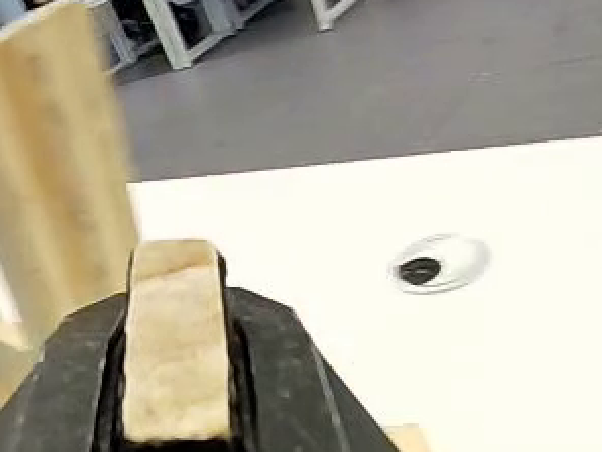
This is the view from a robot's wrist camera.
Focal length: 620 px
Work out how far the spot at pixel [141, 339] is from the camera's viewpoint. Use cm. Roughly is fine.
=> About 7 centimetres.
Depth ordering question: the spot at pixel [289, 222] in front of the spot at pixel [70, 286] relative to the camera? Write 1 for yes and 0 for no.
=> 0
distance camera the spot at pixel [59, 135]
Use cm. Roughly is fine.
=> About 13 centimetres.
Need depth of the spot at pixel [94, 367] from the camera. Use cm. Roughly is fine.
=> About 7 centimetres.
Quick one: how much further out is the spot at pixel [409, 249] than the spot at pixel [104, 174] (cm)? Roughly is fine.
=> About 28 centimetres.
What distance is there between the spot at pixel [104, 174] and the spot at pixel [94, 367] (cm)? Roughly is fine.
=> About 9 centimetres.
